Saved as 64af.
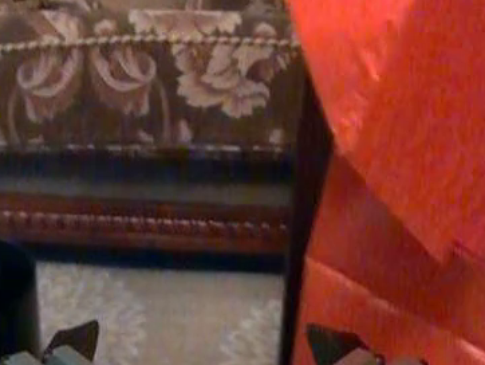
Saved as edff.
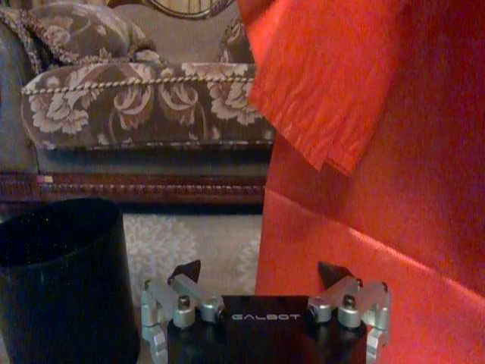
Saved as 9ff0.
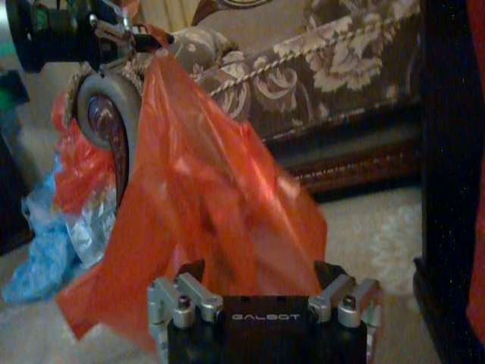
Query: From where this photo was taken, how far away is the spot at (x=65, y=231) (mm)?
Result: 1127
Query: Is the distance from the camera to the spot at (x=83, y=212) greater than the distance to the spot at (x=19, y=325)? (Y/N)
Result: Y
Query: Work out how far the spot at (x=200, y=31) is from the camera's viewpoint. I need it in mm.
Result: 1214
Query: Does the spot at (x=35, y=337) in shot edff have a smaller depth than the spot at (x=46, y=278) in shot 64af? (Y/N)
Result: Y
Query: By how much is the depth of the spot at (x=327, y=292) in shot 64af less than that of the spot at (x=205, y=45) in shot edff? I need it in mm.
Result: 1362
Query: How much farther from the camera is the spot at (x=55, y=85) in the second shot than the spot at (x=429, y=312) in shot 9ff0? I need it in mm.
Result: 331
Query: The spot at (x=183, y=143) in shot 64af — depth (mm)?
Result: 879
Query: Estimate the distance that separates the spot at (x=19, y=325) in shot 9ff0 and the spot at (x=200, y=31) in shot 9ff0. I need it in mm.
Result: 1209
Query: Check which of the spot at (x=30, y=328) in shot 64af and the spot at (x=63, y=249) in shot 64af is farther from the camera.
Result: spot at (x=63, y=249) in shot 64af
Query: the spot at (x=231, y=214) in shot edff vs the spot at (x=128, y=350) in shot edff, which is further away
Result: spot at (x=231, y=214) in shot edff
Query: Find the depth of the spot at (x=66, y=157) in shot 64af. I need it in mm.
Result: 952
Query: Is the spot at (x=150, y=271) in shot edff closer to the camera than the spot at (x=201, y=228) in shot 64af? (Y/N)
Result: Y
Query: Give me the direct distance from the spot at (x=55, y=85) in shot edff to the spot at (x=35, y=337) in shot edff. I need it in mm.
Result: 669
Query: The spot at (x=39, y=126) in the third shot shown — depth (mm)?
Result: 2021
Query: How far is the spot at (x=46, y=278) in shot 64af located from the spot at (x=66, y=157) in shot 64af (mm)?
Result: 240
